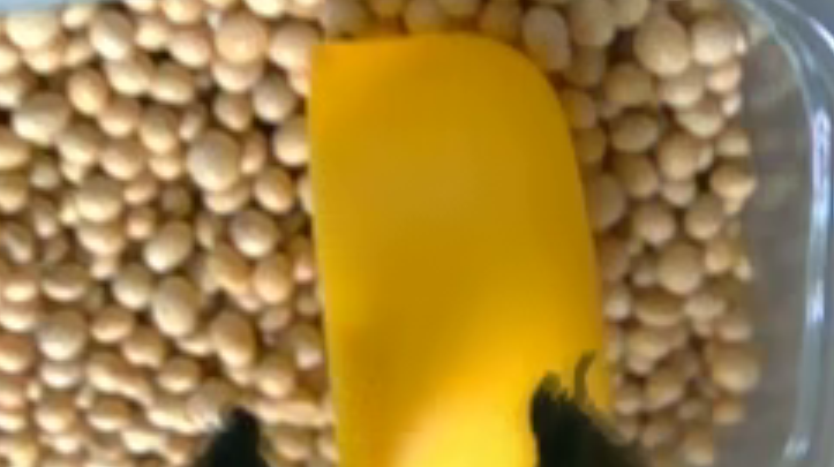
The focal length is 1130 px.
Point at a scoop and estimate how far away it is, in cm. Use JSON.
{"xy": [444, 178], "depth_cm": 12.9}
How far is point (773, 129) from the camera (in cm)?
15.3
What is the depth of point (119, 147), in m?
0.152
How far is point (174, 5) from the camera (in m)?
0.142
